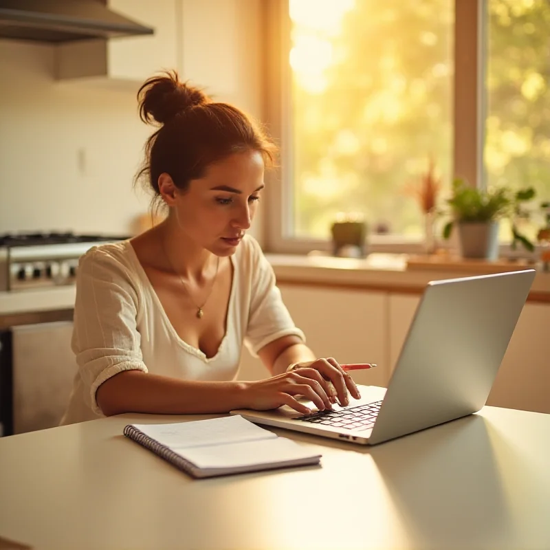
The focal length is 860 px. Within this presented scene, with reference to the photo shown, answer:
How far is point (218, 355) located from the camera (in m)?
1.87

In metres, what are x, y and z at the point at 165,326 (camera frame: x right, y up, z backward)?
(-0.23, -0.11, -1.80)

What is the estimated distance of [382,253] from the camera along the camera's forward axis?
3.72 m

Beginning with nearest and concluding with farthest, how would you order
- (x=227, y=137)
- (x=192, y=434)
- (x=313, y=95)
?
1. (x=192, y=434)
2. (x=227, y=137)
3. (x=313, y=95)

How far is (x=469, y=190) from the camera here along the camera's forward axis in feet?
9.91

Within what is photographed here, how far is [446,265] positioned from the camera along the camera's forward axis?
2963mm

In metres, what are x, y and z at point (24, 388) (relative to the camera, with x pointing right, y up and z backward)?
(-0.85, -0.39, -2.92)

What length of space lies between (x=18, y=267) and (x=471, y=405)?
193 cm

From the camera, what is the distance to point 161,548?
875 millimetres

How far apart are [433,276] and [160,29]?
1.51 meters

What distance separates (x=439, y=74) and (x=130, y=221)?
1461 millimetres

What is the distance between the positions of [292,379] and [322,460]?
0.86ft

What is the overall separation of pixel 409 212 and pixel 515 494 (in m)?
2.72

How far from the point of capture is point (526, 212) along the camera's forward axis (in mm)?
2955

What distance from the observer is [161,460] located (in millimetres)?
1169

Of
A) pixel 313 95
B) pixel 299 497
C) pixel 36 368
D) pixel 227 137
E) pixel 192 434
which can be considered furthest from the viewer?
pixel 313 95

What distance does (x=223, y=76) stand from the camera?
375 centimetres

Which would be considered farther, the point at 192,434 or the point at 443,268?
the point at 443,268

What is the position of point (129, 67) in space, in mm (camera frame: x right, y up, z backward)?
(-569, 814, -3357)

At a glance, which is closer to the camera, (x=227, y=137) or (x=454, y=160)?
(x=227, y=137)

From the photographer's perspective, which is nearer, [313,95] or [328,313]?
[328,313]

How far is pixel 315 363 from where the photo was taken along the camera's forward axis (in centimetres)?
146

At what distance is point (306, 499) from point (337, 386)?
425mm
